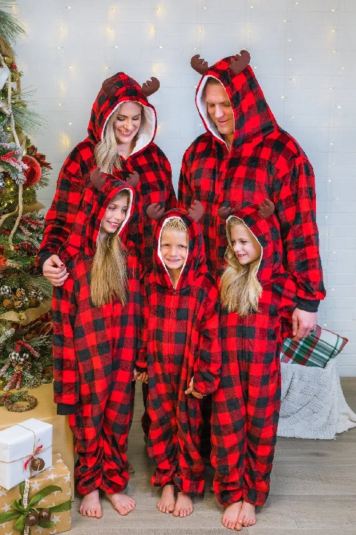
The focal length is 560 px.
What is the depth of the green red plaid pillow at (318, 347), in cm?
295.7
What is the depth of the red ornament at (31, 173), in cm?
243.4
